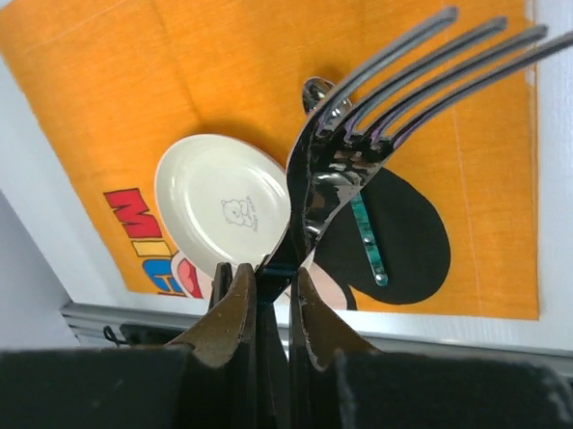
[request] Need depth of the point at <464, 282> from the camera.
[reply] Depth: 13.6 inches.
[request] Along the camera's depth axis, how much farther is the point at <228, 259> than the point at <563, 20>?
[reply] It's 9.5 inches deeper.
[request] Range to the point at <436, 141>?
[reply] I'd say 11.6 inches.
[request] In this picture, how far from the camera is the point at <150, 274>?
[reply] 22.5 inches, roughly.
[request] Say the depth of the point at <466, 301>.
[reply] The camera is 13.9 inches from the point at <466, 301>.
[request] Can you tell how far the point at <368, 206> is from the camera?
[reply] Close to 13.8 inches.
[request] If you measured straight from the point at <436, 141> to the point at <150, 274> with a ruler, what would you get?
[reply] Approximately 17.8 inches.
